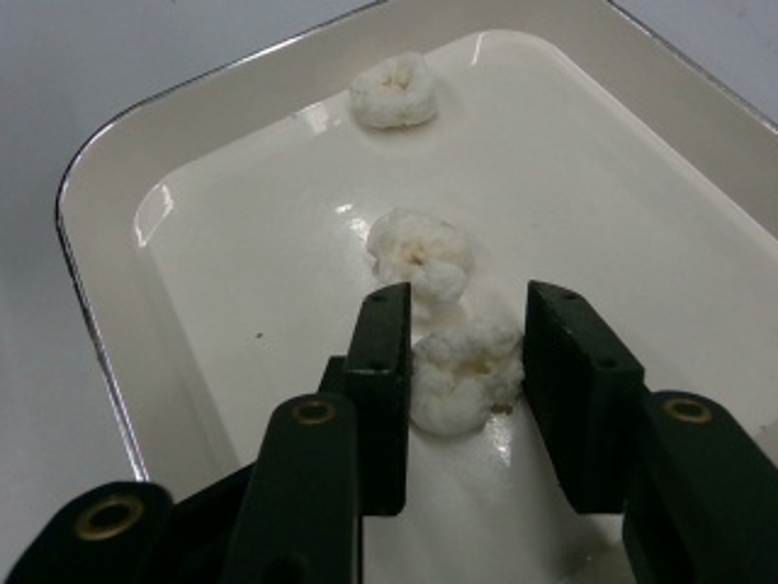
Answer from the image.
In the image, is the white puff at (392, 88) up or down from the shallow white tray at (623, 188)? Answer in JSON.
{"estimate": "up"}

Getting the shallow white tray at (623, 188) to the white puff at (392, 88) means moving it which way on screen, right or left? Answer in JSON.
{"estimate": "left"}

Can you confirm whether the white puff at (392, 88) is wider than 51mm? Answer in JSON.
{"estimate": false}

